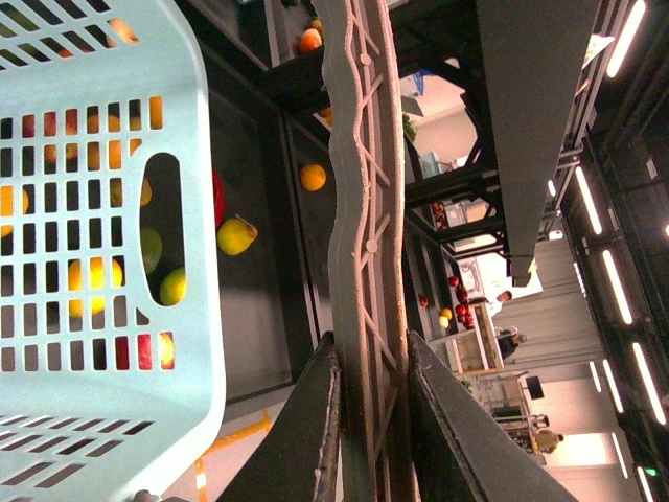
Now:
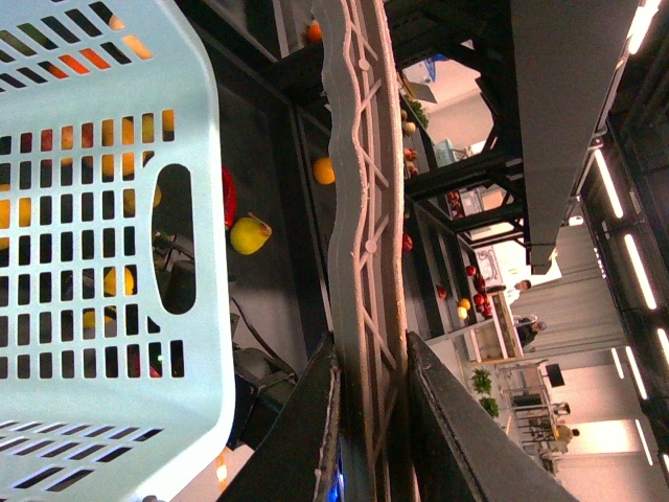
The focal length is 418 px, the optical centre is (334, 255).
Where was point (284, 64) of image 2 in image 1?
[275, 73]
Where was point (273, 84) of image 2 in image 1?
[263, 91]
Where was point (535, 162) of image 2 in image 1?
[510, 174]
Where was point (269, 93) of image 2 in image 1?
[259, 100]
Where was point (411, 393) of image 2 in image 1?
on the gripper
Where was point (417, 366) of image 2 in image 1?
on the gripper
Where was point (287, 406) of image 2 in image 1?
on the gripper
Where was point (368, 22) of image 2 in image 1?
moved
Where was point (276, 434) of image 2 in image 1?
on the gripper
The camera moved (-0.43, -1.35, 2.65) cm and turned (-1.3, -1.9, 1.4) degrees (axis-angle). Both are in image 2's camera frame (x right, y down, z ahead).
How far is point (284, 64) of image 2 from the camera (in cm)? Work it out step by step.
Same point in image 1: (275, 73)
Lens distortion: small
Corrected for the turn = (275, 73) rotated by (1.3, 1.9, -1.4) degrees = (284, 64)
Shift in x = 284 - 284 = 0 px, too small to triangulate
Depth ~ 103.4 cm
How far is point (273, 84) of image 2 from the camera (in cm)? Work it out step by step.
Same point in image 1: (263, 91)
Lens distortion: small
Corrected for the turn = (263, 91) rotated by (1.3, 1.9, -1.4) degrees = (272, 82)
Shift in y = 82 - 84 = -2 px, too small to triangulate
Depth ~ 104.1 cm
